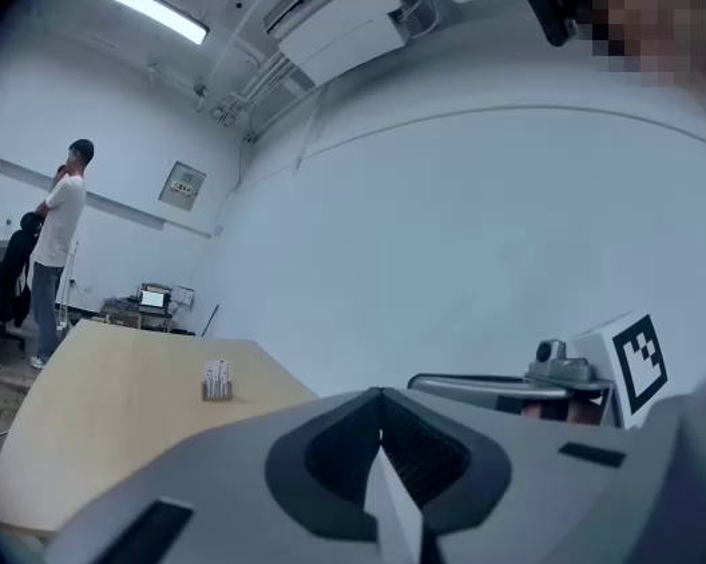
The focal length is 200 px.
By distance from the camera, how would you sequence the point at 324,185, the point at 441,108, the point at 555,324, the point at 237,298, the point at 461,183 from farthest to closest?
the point at 237,298
the point at 324,185
the point at 441,108
the point at 461,183
the point at 555,324

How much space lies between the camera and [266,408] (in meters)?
0.612

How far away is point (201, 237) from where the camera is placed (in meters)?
2.482

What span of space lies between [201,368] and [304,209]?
102.4cm

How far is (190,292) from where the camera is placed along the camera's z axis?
2.420 m

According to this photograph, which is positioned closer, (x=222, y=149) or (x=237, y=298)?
(x=237, y=298)

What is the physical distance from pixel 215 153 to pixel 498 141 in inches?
129.54

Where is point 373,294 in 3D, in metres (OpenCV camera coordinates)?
(0.078, 0.048, 0.761)

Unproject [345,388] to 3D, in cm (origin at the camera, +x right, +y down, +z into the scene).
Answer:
(-3.5, 41.9, 74.0)

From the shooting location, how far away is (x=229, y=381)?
0.608 metres

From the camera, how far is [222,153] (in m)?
2.389

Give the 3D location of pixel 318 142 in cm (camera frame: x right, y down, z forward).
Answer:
(-28.1, -107.4, 139.1)

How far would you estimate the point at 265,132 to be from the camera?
2.432 m

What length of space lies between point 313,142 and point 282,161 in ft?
1.306

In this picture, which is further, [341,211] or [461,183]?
[341,211]

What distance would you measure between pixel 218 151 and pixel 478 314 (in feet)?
11.486

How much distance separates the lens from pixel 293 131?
188.5 centimetres

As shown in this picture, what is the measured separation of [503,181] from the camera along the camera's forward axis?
1.764ft

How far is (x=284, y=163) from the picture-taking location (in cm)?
170.1

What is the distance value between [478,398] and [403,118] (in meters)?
1.270

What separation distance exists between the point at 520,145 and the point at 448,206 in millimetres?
379

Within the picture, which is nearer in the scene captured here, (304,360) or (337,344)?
(337,344)

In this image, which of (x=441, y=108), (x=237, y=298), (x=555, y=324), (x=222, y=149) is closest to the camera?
(x=555, y=324)
